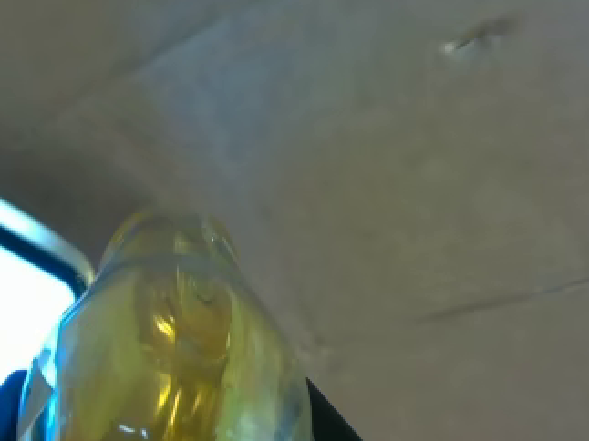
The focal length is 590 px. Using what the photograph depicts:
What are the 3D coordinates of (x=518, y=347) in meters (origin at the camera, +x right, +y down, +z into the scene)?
(0.082, 0.047, 0.245)

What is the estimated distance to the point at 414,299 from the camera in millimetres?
242

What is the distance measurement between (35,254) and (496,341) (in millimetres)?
174

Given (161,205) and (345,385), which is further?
(345,385)

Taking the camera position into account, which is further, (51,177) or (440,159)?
(51,177)

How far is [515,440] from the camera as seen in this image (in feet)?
0.887

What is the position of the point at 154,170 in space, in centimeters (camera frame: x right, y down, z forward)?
(-5.6, -2.0, 23.0)

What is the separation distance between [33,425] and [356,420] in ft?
0.719

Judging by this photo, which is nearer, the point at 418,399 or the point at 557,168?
the point at 557,168

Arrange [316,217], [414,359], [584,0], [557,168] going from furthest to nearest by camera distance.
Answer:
[414,359], [316,217], [557,168], [584,0]

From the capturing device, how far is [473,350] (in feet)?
0.820

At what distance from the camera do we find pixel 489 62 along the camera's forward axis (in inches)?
7.56

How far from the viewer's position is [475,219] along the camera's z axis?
221mm

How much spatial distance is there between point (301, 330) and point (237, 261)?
4.2 cm

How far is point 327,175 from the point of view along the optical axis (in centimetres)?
22.1

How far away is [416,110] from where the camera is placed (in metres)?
0.203

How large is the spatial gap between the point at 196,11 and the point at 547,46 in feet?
0.355

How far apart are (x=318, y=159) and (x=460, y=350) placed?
97 millimetres

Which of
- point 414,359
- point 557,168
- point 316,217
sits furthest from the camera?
point 414,359

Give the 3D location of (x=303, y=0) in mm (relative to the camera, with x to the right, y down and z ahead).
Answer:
(3, -70, 189)

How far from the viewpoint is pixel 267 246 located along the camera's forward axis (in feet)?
0.788

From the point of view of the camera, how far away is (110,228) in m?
0.249

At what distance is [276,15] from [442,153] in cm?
7.2
